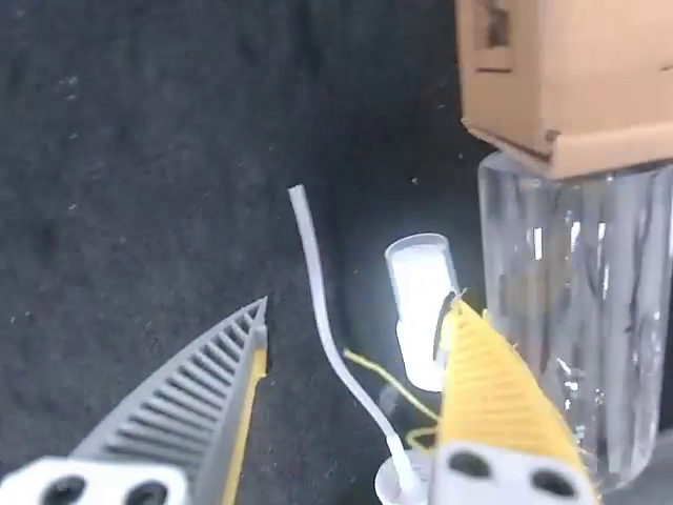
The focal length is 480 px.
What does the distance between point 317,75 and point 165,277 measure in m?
0.074

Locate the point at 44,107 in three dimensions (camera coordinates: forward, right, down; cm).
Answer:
(12.9, -7.5, -3.7)

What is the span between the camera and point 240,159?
13.4cm

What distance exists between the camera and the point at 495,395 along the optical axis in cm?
9.6

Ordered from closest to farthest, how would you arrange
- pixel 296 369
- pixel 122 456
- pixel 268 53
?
pixel 122 456, pixel 268 53, pixel 296 369

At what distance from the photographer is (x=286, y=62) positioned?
125 millimetres

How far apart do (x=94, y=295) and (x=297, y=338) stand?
6.4 centimetres

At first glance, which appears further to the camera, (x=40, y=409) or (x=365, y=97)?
(x=40, y=409)

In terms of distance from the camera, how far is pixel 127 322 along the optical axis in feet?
0.497

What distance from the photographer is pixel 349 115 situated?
0.130 metres

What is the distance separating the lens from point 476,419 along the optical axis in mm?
91

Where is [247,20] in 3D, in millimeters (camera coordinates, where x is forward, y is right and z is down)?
(122, -19, -57)

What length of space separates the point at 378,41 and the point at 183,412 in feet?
0.324

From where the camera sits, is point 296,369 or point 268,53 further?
point 296,369

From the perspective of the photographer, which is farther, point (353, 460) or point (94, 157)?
point (353, 460)

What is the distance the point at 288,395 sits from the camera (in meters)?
0.160

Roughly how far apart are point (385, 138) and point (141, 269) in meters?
0.082

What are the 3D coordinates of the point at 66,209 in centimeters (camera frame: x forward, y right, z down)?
(13.9, -7.4, -1.1)

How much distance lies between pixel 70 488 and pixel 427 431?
121 millimetres

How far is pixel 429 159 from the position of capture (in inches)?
5.25

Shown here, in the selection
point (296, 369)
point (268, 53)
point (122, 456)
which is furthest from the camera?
point (296, 369)

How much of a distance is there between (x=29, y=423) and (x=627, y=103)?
7.60 inches

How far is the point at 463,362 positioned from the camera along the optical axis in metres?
0.107
